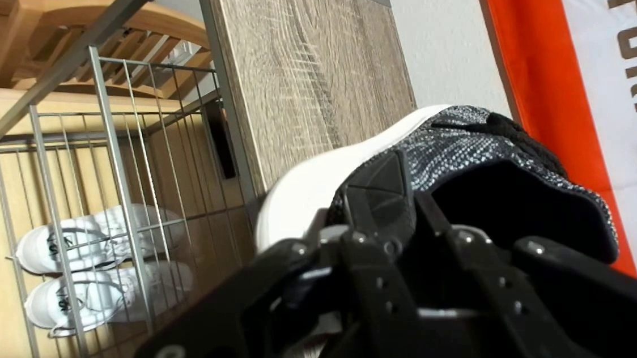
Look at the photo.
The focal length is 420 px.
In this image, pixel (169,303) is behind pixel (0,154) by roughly four inches.
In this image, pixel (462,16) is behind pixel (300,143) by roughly twenty inches.
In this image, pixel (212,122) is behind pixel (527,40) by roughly twelve inches.
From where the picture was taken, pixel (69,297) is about twenty-two inches away.
